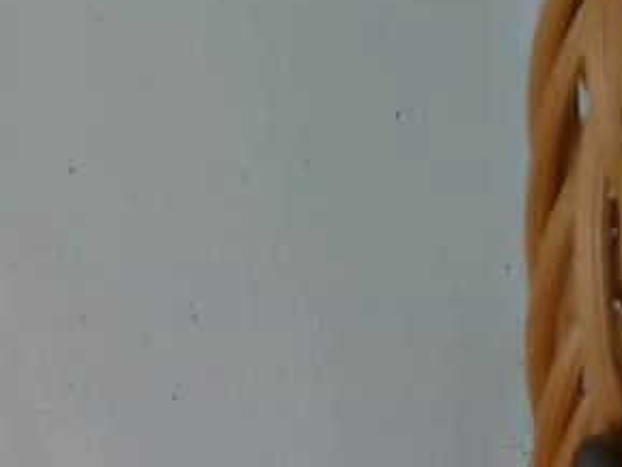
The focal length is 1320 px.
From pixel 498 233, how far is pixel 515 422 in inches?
1.68

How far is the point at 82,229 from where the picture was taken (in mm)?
258

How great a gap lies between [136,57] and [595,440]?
0.164 metres

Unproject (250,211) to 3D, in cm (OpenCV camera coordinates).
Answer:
(-1.2, -0.4, 27.3)

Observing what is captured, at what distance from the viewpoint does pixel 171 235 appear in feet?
0.874

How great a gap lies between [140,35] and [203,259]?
47 mm

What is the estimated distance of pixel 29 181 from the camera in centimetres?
25.3

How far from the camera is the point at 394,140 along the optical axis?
0.285 metres

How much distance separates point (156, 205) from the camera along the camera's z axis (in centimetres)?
26.4

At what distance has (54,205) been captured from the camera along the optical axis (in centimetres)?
25.5

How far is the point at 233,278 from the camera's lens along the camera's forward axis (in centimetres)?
27.3

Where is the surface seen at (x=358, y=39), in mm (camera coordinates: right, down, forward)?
(10, -41, 279)

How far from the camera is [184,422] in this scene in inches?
10.70

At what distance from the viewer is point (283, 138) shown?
27.4 centimetres

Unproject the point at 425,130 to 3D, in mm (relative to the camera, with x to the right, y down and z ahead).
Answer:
(25, -23, 288)

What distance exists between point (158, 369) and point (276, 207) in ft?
0.135

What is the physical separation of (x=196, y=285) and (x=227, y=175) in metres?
0.023

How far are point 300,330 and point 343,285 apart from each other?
14 mm
